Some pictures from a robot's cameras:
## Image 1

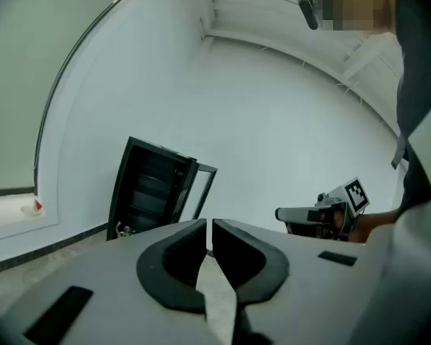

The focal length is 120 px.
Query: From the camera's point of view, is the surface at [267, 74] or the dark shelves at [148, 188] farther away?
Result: Looks like the surface at [267, 74].
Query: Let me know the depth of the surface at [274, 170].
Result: The surface at [274, 170] sits about 120.4 cm away.
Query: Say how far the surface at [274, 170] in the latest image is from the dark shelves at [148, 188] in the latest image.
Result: Just about 116.6 cm.
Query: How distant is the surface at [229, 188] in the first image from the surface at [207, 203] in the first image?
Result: I'd say 28.0 cm.
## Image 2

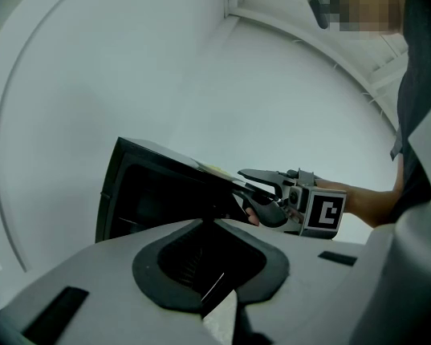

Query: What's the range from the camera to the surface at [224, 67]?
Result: 85.6 cm, roughly.
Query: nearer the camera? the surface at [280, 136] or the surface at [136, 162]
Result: The surface at [136, 162] is closest.
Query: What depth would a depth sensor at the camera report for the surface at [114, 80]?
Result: It's roughly 33.5 cm from the lens.
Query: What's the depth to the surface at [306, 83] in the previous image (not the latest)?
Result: About 108.5 cm.
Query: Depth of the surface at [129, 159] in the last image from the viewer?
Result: That's 18.3 cm.
